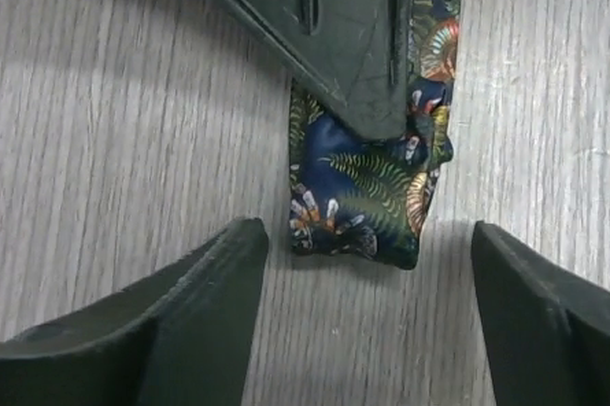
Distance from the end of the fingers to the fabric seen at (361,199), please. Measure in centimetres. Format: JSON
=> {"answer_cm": 1.2}
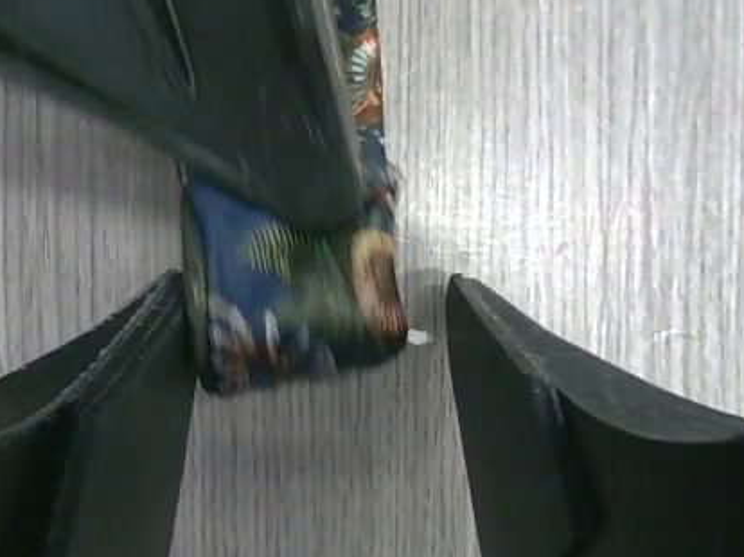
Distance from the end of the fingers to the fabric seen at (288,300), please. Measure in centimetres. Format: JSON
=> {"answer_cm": 2.8}
